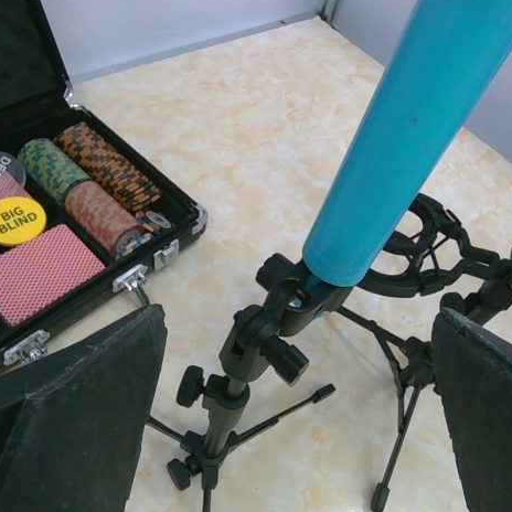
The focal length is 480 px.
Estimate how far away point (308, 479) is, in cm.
38.0
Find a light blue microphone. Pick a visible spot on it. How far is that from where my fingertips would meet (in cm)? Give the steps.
Where the fingertips would meet: at (293, 320), depth: about 14.9 cm
Light blue microphone: at (466, 27), depth: about 13.8 cm
Forward = object depth - fingertip depth = 13.8 - 14.9 = -1.1 cm
Right of the fingertips: about 5.0 cm
Down from the fingertips: about -8.7 cm
Straight-line distance = sqrt(forward^2 + right^2 + down^2) = sqrt((-1.1)^2 + 5.0^2 + (-8.7)^2) = 10.1 cm
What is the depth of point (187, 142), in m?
0.570
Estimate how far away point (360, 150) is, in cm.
17.6
